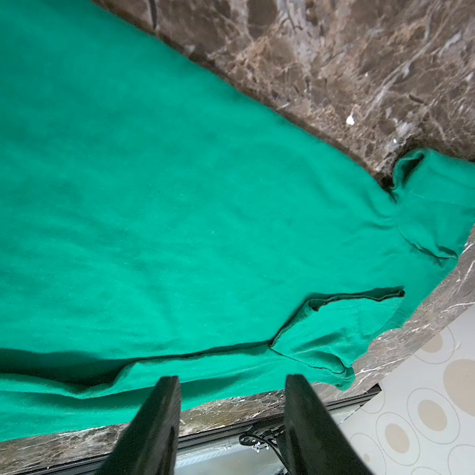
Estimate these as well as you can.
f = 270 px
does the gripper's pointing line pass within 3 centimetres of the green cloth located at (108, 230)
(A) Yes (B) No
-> B
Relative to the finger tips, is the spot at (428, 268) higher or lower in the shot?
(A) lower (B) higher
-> B
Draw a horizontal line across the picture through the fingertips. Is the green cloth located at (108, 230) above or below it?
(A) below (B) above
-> B
